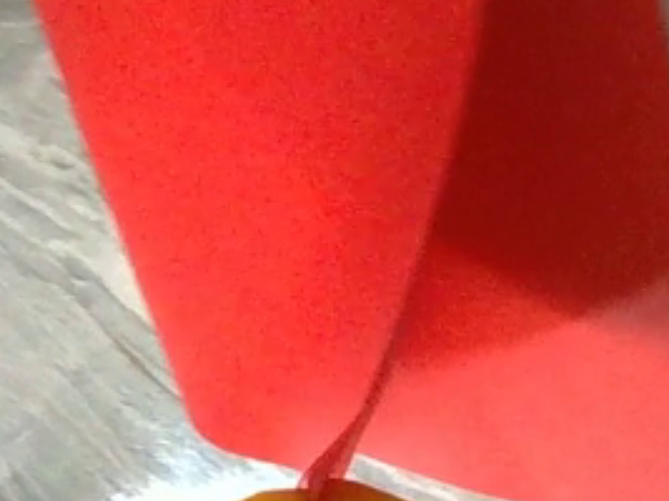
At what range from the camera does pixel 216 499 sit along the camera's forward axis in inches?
7.83

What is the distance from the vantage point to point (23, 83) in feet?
0.54

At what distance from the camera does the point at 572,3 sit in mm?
86

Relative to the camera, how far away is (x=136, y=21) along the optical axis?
0.13 meters

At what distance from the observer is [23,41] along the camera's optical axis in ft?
0.52

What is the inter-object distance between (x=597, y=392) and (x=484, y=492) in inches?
1.23

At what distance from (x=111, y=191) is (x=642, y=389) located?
0.306ft

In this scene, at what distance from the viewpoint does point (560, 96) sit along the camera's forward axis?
9.2cm

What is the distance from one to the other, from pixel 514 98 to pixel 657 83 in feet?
0.05

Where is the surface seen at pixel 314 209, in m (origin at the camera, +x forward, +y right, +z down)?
(0.127, -0.003, -0.006)

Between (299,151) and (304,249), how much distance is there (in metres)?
0.02

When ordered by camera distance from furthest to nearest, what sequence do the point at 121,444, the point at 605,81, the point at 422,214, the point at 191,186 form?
the point at 121,444 → the point at 191,186 → the point at 422,214 → the point at 605,81

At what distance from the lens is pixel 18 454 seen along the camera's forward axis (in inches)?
10.98

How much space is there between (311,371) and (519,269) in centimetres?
5.0

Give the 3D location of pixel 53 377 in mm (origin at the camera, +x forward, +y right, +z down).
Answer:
(228, -65, 29)

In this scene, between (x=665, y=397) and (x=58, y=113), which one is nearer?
(x=665, y=397)

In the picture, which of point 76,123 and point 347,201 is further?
point 76,123

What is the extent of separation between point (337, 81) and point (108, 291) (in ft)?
0.29

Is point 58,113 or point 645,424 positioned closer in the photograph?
point 645,424

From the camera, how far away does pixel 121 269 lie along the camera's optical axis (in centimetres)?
17.7

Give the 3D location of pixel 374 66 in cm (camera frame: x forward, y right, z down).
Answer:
(10.6, 0.4, -2.0)

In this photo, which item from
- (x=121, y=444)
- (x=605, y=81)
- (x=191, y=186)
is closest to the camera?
(x=605, y=81)

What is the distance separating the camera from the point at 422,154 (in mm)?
108
